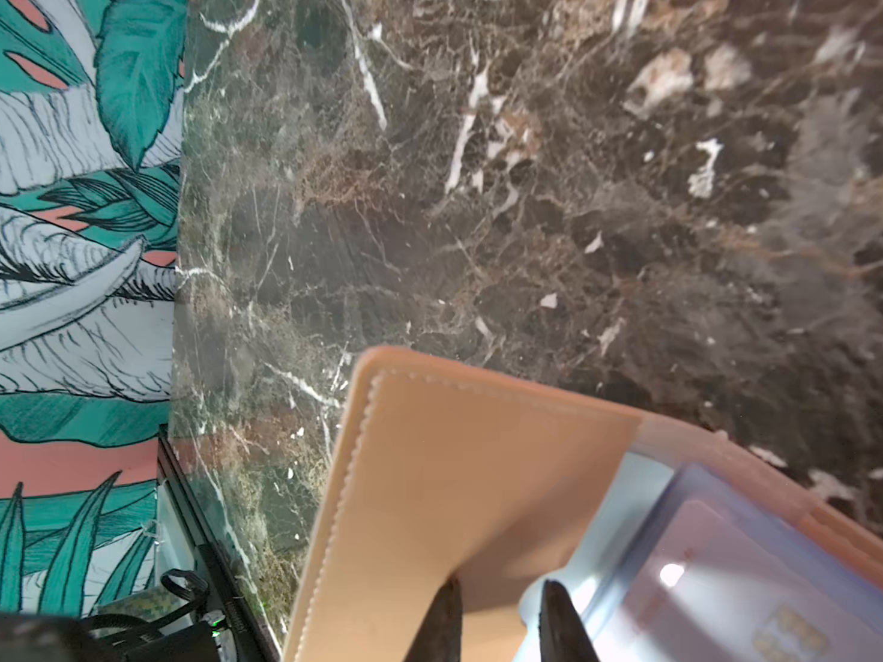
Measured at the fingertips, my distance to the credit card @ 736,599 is 5 centimetres.
